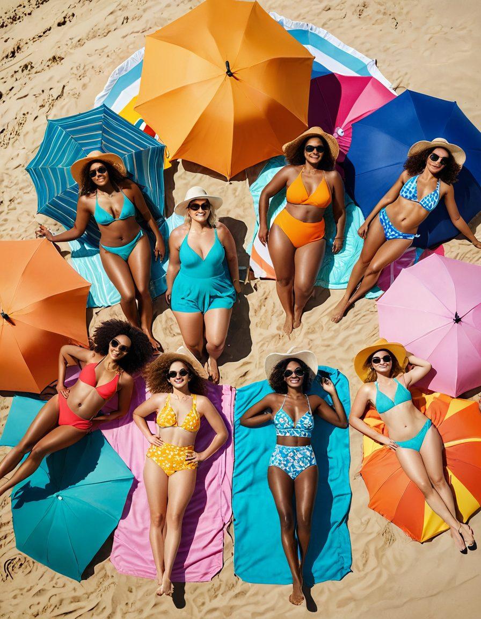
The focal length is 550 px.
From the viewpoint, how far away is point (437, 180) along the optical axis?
6305 millimetres

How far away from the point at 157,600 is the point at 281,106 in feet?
19.5

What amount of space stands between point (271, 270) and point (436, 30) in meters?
4.22

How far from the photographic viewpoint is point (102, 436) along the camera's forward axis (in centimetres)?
657

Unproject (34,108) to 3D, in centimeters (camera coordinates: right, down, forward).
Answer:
(-314, -305, 835)

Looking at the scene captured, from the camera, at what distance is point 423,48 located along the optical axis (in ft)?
25.3

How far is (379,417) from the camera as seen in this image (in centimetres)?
638

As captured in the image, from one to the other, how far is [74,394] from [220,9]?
506 cm

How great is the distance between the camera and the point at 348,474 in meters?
6.33

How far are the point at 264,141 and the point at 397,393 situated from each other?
11.4 ft

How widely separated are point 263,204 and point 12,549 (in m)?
5.11

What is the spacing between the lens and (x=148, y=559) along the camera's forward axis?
618cm

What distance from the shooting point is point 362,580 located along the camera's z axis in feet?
19.7

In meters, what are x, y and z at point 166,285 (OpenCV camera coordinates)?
(-0.98, -0.31, 7.23)

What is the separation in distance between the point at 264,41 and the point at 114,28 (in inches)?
119

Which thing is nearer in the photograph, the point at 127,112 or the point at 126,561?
the point at 126,561

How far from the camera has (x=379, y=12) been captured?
26.0ft

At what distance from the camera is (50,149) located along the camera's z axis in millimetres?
7102

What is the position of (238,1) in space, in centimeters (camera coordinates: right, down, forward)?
(-3, -396, 707)

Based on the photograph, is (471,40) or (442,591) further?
(471,40)

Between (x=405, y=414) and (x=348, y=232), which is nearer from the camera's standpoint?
(x=405, y=414)
